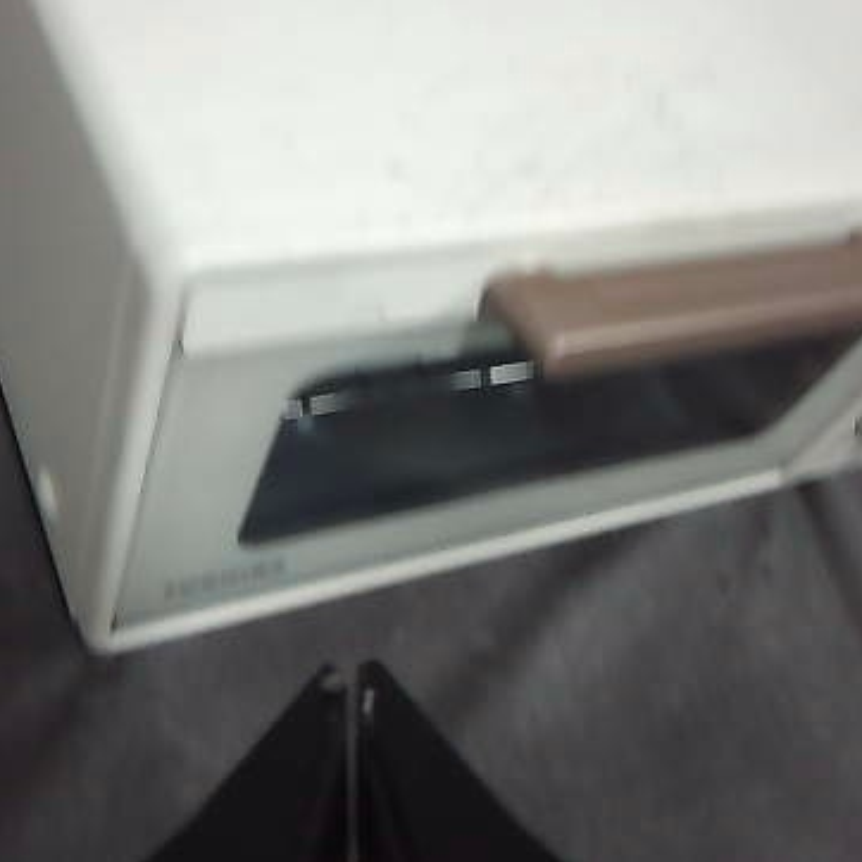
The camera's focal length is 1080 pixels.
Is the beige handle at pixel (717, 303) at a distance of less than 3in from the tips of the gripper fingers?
No
